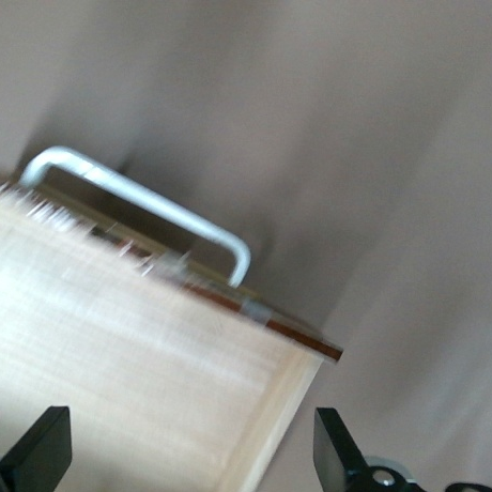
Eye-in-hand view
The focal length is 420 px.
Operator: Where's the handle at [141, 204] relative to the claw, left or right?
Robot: left
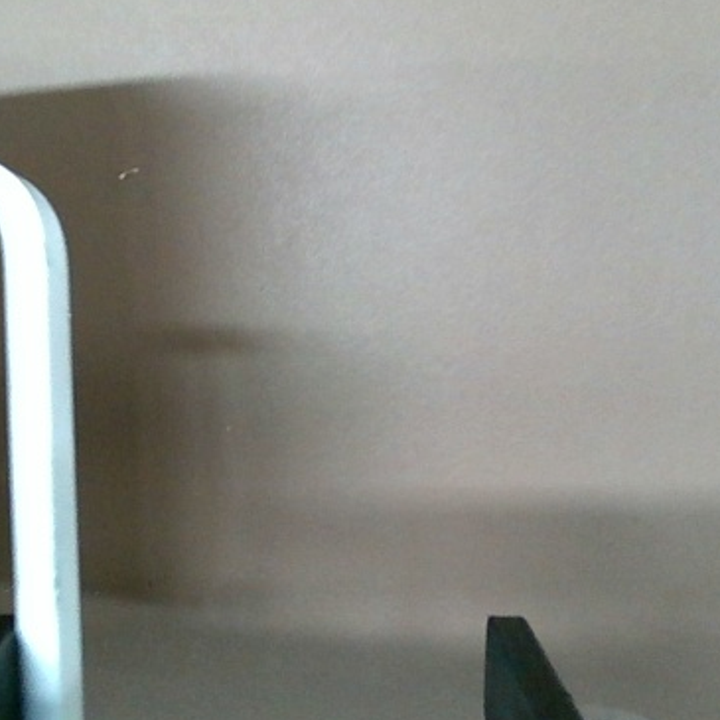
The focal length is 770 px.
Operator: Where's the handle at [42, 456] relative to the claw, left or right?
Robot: left
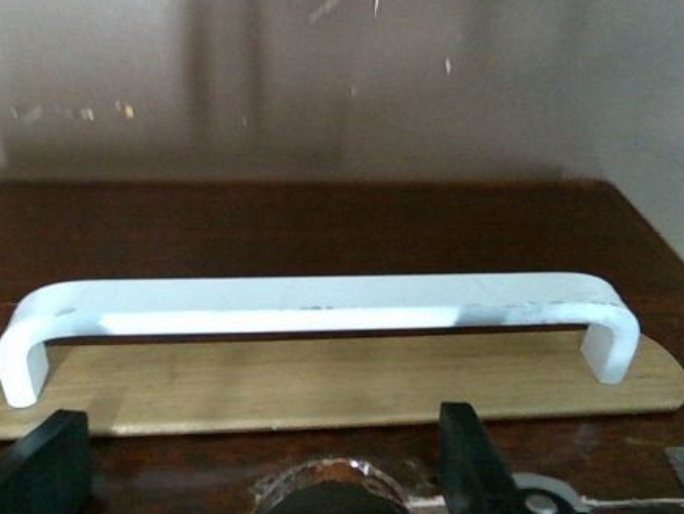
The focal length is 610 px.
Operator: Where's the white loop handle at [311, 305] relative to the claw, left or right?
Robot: right
